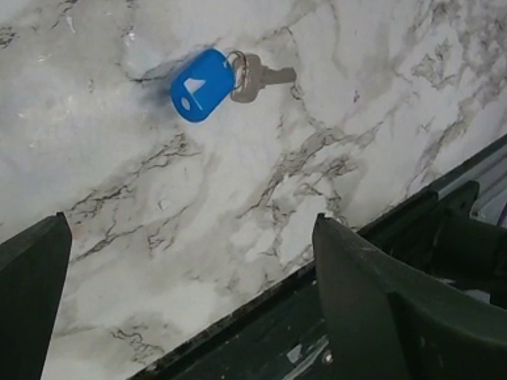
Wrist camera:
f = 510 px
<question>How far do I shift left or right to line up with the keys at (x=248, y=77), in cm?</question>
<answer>right: 2.5 cm</answer>
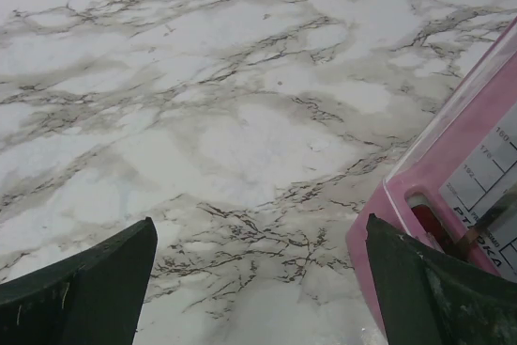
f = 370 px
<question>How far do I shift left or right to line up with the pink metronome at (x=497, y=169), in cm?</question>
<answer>right: 7.4 cm</answer>
